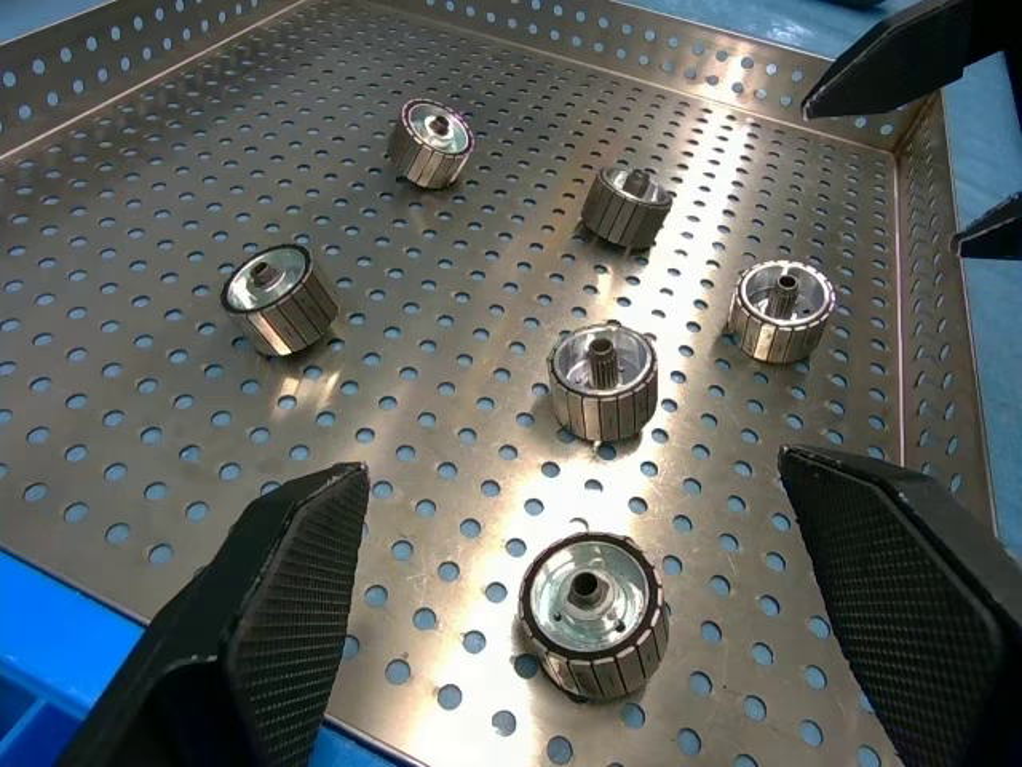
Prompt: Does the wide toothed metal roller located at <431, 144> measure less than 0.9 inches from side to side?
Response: No.

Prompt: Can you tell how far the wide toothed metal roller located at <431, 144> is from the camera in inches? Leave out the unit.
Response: 12.2

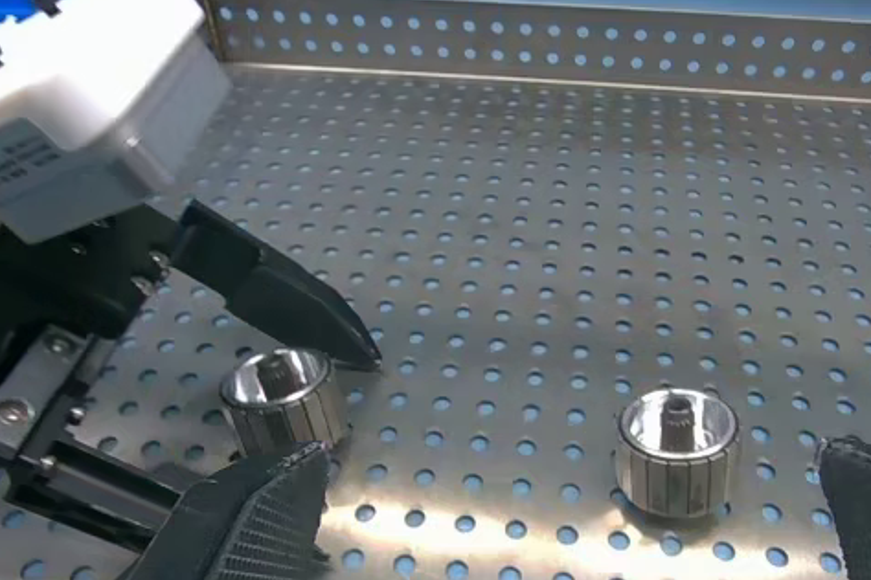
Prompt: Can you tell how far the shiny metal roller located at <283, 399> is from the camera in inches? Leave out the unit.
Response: 8.9

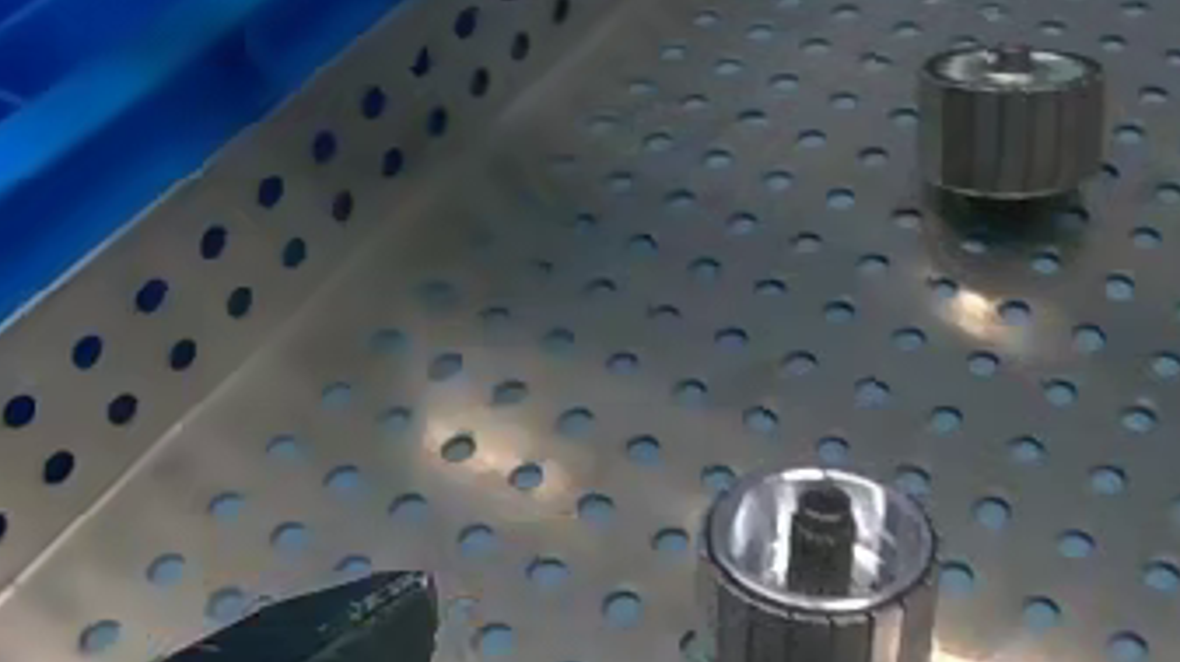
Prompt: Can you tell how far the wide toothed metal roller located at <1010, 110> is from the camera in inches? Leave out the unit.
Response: 11.3

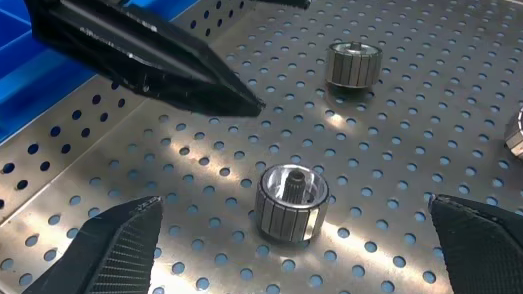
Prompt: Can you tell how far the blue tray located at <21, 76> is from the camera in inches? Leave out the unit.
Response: 8.3

